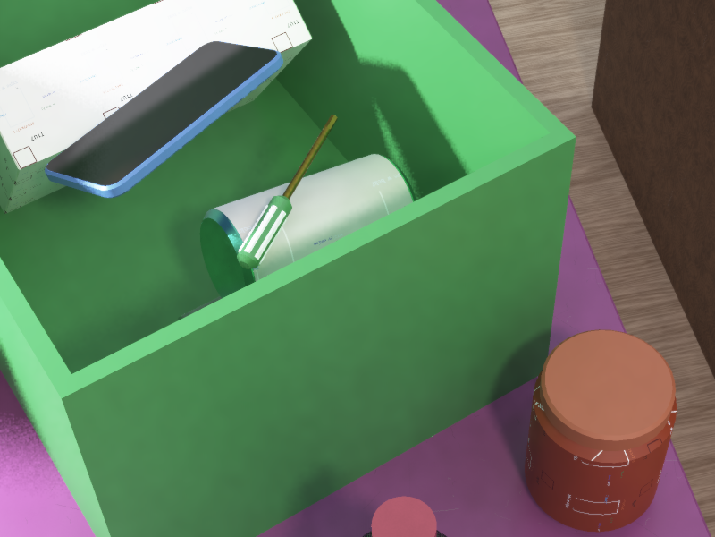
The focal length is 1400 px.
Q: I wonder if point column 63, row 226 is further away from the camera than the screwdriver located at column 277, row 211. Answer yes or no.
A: yes
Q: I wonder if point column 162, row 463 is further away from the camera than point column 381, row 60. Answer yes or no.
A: no
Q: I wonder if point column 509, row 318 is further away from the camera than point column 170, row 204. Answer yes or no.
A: no
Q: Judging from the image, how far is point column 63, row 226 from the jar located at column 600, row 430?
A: It's about 43.4 centimeters.
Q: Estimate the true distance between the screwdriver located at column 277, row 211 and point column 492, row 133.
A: Somewhere around 13.2 centimeters.
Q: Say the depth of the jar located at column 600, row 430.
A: It's roughly 76.4 centimeters from the lens.
